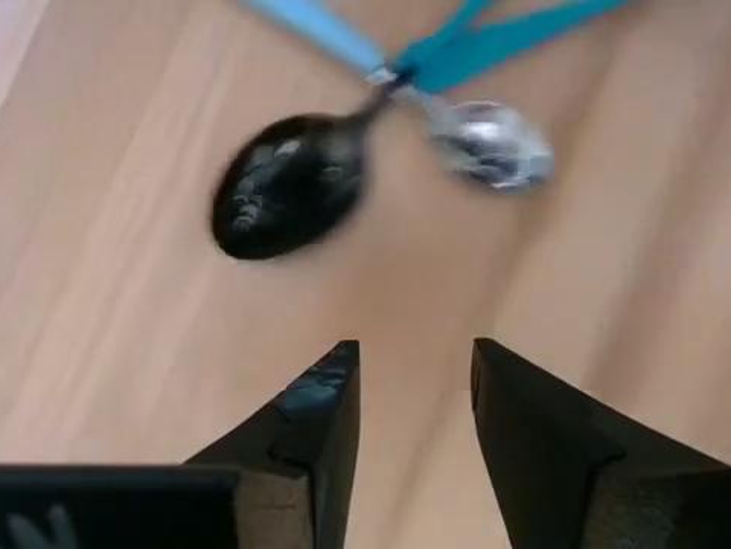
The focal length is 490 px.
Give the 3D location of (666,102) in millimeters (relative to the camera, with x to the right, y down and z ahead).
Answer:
(114, -65, 186)

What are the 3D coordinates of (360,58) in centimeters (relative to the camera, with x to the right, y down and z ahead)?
(-0.2, -7.8, 17.9)

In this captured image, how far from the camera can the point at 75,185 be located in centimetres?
17.5

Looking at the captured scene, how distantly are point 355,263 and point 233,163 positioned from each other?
5.6 centimetres

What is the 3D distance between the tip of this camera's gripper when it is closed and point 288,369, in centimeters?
8.0

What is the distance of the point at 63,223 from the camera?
0.175 m

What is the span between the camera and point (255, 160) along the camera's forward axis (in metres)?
0.168

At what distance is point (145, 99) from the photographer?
177mm

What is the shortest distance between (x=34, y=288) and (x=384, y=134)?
0.138 m

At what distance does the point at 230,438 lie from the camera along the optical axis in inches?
2.46

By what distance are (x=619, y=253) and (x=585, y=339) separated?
35mm

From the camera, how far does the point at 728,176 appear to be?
0.188 metres

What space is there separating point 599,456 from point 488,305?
4.96 inches

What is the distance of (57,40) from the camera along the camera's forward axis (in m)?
0.175

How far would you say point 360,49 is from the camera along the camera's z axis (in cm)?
17.9

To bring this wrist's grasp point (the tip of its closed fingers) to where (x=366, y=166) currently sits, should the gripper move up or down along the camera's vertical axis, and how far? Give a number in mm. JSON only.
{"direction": "up", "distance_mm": 59}

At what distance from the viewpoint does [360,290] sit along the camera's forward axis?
18.0cm

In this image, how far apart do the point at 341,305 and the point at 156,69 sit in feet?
0.356

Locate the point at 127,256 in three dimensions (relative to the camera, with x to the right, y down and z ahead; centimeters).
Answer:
(-8.6, -0.6, 17.6)

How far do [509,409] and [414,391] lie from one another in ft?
0.339

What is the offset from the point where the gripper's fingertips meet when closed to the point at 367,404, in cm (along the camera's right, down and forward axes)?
(-0.9, 2.8, 7.1)

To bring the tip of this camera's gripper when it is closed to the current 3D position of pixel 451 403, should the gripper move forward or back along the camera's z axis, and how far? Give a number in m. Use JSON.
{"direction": "forward", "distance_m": 0.073}
